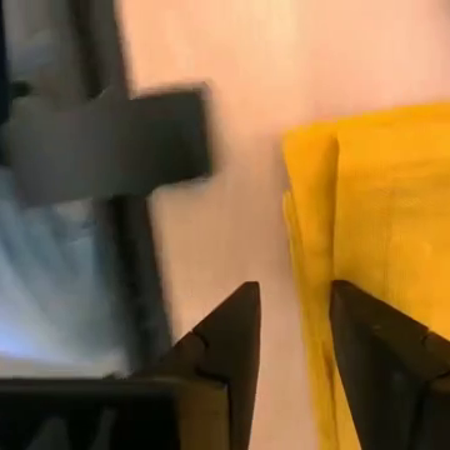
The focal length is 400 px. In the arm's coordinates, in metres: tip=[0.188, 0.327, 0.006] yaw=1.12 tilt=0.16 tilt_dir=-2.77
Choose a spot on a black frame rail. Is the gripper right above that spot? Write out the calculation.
Black frame rail: pixel (123, 188)
Spot straight below the gripper: (294, 287)
Error right in the picture: about -0.050 m
Error up in the picture: about 0.027 m
Picture right, in the arm's axes = (cos(yaw), sin(yaw)) = (cos(1.12), sin(1.12)) = (0.436, 0.900)
Picture up, in the arm's axes = (-sin(yaw), cos(yaw)) = (-0.900, 0.436)
Move = error right * picture right + error up * picture up = -0.050 * (0.436, 0.900) + 0.027 * (-0.900, 0.436) = (-0.046, -0.033) m
New position = tip + move = (0.188, 0.327) + (-0.046, -0.033) = (0.142, 0.294) m
Length of the move = sqrt((-0.046)^2 + (-0.033)^2) = 0.057 m
Lined up (within 0.02 m)? 0.057 >= 0.02, so no
